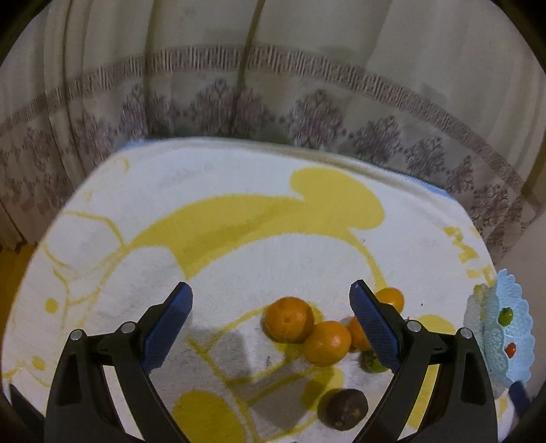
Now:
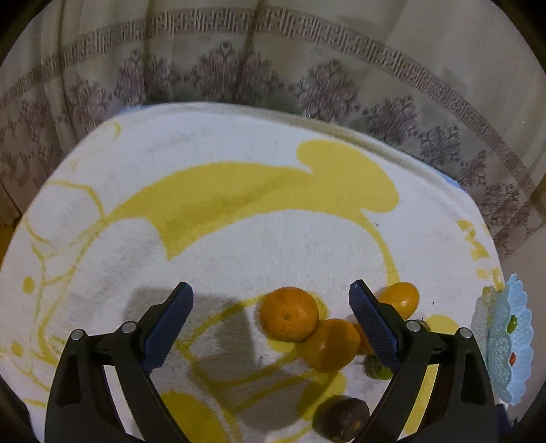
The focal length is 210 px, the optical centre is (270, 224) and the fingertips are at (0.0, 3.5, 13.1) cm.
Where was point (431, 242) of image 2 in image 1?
[418, 250]
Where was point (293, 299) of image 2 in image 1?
[291, 305]
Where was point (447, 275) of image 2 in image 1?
[435, 279]
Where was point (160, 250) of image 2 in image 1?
[178, 273]
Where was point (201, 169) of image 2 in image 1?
[208, 202]
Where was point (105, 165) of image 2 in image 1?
[120, 198]
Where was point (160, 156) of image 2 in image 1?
[170, 190]
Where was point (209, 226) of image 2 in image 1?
[218, 251]
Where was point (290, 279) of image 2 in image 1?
[289, 292]
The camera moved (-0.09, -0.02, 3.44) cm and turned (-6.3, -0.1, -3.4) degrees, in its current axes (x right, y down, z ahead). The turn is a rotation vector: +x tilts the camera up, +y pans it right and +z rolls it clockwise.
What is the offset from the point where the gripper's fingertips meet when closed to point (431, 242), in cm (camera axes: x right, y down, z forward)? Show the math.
Match in image 1: (418, 250)
Lens distortion: too large to triangulate
Depth ≈ 21.5 cm
Right of the camera ≈ 21.0 cm
Down from the camera ≈ 2.4 cm
From the fingertips = (right, down, depth) − fingertips = (21.0, 2.4, 21.5) − (0.0, 3.5, 13.1) = (21.0, -1.1, 8.4) cm
Between the fingers? no
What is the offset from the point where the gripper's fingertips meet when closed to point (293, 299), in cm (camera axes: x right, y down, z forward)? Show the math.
Match in image 1: (291, 305)
Lens distortion: too large to triangulate
Depth ≈ 12.4 cm
Right of the camera ≈ 1.4 cm
Down from the camera ≈ 4.7 cm
From the fingertips = (right, down, depth) − fingertips = (1.4, 4.7, 12.4) − (0.0, 3.5, 13.1) = (1.4, 1.2, -0.7) cm
Between the fingers? yes
